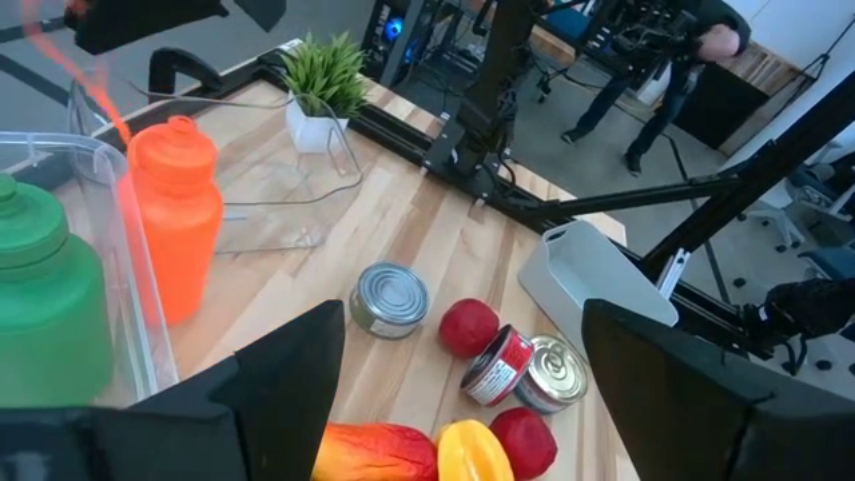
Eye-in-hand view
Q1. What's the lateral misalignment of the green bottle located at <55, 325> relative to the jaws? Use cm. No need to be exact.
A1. left by 22 centimeters

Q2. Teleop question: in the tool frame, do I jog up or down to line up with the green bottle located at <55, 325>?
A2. down

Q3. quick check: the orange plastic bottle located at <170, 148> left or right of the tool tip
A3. left

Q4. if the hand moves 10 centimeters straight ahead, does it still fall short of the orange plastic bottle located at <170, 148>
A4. yes

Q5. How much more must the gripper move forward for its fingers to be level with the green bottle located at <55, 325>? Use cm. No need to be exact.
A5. 12 centimeters

